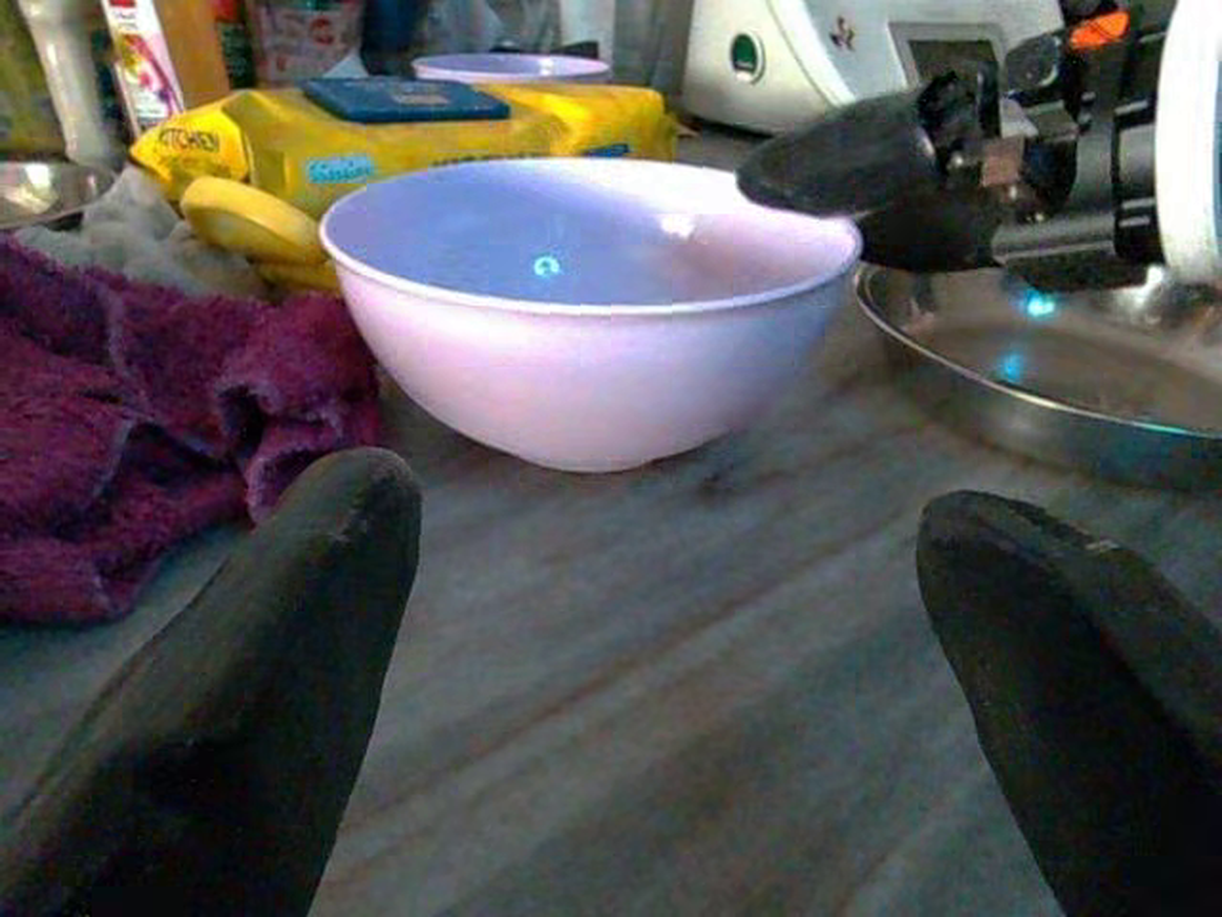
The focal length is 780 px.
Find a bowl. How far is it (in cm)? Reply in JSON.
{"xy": [575, 325], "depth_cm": 16.6}
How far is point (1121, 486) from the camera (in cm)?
20.9
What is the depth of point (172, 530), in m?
0.17
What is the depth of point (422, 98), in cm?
35.5
